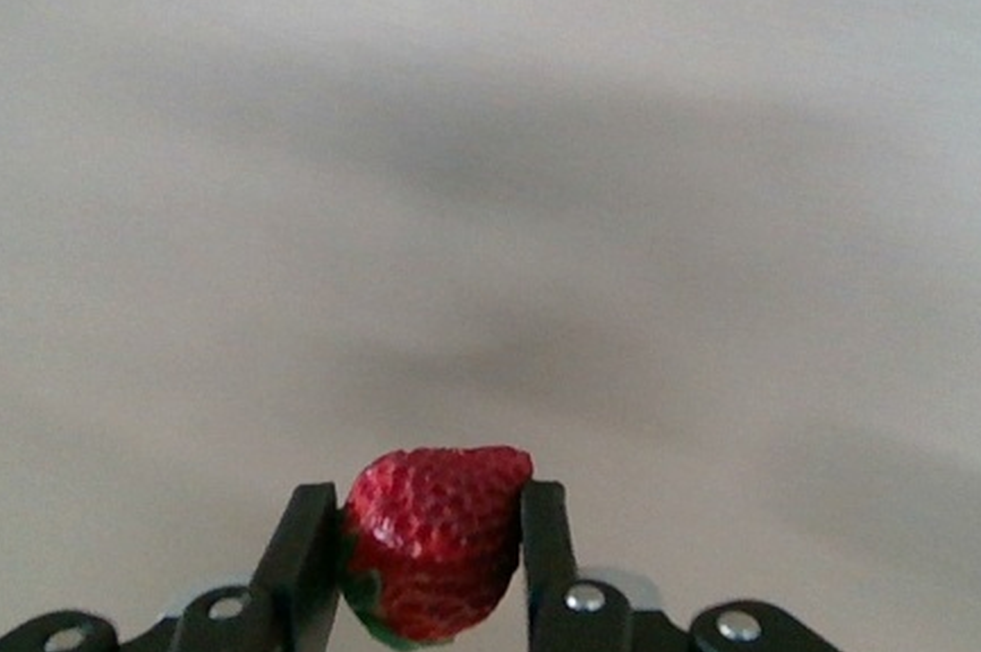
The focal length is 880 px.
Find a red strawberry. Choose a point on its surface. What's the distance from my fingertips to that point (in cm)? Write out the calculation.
Where the fingertips would meet: at (428, 530), depth ~ 16.4 cm
Red strawberry: at (431, 515), depth ~ 14.1 cm
Ahead = object depth - fingertip depth = 14.1 - 16.4 = -2.3 cm
Right of the fingertips ~ 0.2 cm
Down from the fingertips ~ -1.1 cm
Straight-line distance = sqrt(ahead**2 + right**2 + down**2) = sqrt((-2.3)**2 + 0.2**2 + (-1.1)**2) = 2.6 cm
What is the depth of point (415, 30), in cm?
27.1
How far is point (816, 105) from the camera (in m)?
0.231
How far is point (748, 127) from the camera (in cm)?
23.7
